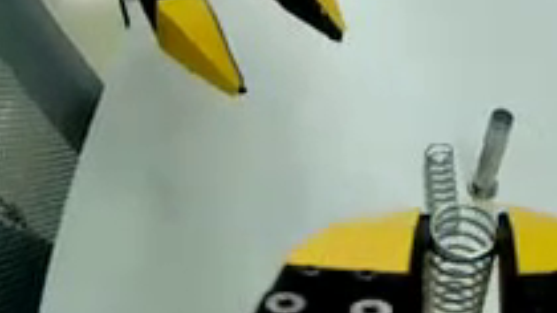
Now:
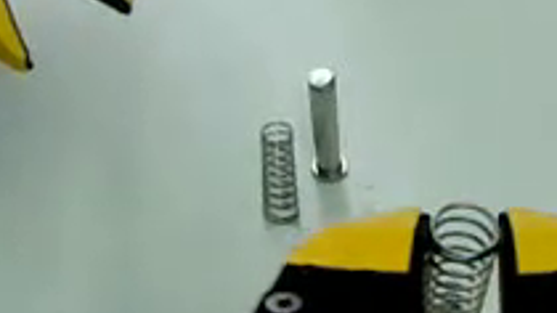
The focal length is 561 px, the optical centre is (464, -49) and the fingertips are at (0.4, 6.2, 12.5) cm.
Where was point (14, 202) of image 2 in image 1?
[166, 200]
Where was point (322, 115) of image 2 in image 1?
[493, 141]
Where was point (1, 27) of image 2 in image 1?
[213, 51]
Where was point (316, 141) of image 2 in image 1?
[480, 163]
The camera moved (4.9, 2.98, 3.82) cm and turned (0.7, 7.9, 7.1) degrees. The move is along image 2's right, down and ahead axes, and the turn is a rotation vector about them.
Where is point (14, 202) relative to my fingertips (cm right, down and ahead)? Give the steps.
Match in image 1: (166, 200)
Lens distortion: too large to triangulate
Estimated depth ≈ 18.0 cm
Right of the camera ≈ -21.2 cm
Down from the camera ≈ 11.9 cm
From the fingertips = (right, down, depth) − fingertips = (-21.2, 11.9, 18.0) − (0.4, 6.2, 12.5) = (-21.6, 5.7, 5.5) cm
Would closing now pinch that exact spot? no
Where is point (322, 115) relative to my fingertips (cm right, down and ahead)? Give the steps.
Match in image 1: (493, 141)
Lens distortion: too large to triangulate
Estimated depth ≈ 21.9 cm
Right of the camera ≈ -5.9 cm
Down from the camera ≈ 6.8 cm
From the fingertips = (right, down, depth) − fingertips = (-5.9, 6.8, 21.9) − (0.4, 6.2, 12.5) = (-6.3, 0.6, 9.4) cm
Would closing now pinch that exact spot? no
